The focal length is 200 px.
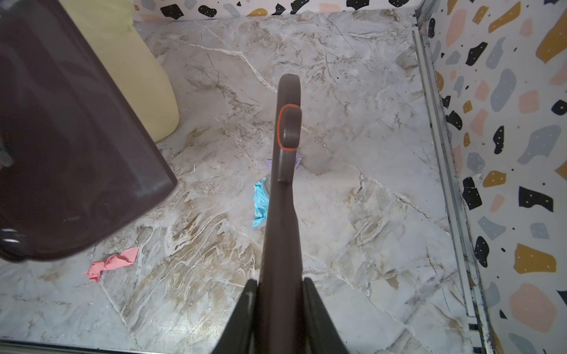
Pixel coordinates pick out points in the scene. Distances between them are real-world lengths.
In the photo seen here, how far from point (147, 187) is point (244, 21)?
0.535m

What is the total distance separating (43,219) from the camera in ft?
0.521

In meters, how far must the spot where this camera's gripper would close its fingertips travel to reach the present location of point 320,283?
0.287

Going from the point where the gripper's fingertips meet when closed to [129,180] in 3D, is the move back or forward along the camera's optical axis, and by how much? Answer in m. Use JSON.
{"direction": "forward", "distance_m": 0.063}

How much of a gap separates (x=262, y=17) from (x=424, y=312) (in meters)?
0.688

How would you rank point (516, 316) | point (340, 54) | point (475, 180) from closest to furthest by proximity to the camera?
point (516, 316) → point (475, 180) → point (340, 54)

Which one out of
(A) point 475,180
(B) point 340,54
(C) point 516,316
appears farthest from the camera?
(B) point 340,54

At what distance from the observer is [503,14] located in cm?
33.8

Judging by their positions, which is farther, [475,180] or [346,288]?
[475,180]

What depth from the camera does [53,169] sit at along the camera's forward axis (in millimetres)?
153

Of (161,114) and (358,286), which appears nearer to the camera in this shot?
(358,286)

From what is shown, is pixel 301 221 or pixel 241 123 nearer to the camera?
pixel 301 221

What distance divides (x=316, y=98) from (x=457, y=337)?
45.9cm

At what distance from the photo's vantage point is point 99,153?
154 mm

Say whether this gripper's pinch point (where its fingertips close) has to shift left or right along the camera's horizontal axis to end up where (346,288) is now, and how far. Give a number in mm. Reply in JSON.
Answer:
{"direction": "right", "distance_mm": 116}

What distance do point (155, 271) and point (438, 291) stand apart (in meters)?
0.492

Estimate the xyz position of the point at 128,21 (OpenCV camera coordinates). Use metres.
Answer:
(-0.223, -0.213, 0.295)

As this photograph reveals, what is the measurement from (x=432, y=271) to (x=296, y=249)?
0.361 metres

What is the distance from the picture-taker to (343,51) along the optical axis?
47.3 centimetres

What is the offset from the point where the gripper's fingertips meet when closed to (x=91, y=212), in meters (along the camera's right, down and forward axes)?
(-0.150, -0.023, 0.066)

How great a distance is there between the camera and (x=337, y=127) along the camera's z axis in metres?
0.420

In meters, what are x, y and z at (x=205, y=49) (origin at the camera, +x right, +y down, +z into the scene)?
(-0.189, -0.303, 0.510)

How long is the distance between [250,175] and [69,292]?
1.295 feet

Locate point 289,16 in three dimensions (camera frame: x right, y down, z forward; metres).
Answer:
(0.027, -0.387, 0.518)

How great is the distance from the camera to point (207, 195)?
40.2 cm

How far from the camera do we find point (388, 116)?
417 mm

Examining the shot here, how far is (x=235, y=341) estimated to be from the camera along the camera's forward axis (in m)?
0.061
